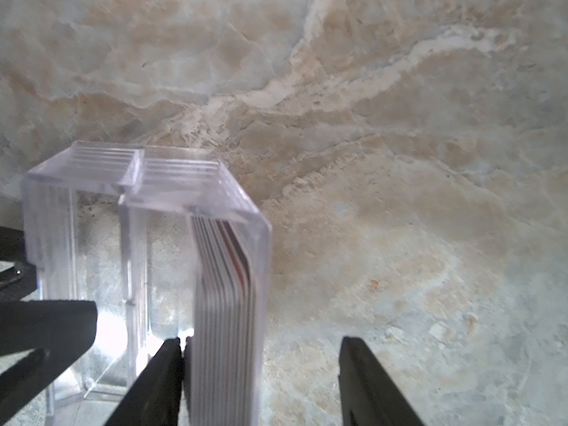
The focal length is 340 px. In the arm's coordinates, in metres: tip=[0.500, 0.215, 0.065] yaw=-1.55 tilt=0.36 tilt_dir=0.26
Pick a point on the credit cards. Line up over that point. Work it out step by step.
Credit cards: pixel (222, 310)
Going straight down, the gripper lands at: (256, 361)
Offset right in the image ≈ -0.004 m
Offset up in the image ≈ 0.027 m
Image right, in the arm's axes = (cos(yaw), sin(yaw)) = (cos(-1.55), sin(-1.55)) = (0.021, -1.000)
Image up, in the arm's axes = (-sin(yaw), cos(yaw)) = (1.000, 0.021)
Move = offset right · image right + offset up · image up = -0.004 · (0.021, -1.000) + 0.027 · (1.000, 0.021) = (0.027, 0.005) m
New position = tip + move = (0.500, 0.215) + (0.027, 0.005) = (0.527, 0.220) m
Distance to move = √(0.027² + 0.005²) = 0.027 m
Lined up to begin with (within 0.02 m)? 0.027 ≥ 0.02, so no
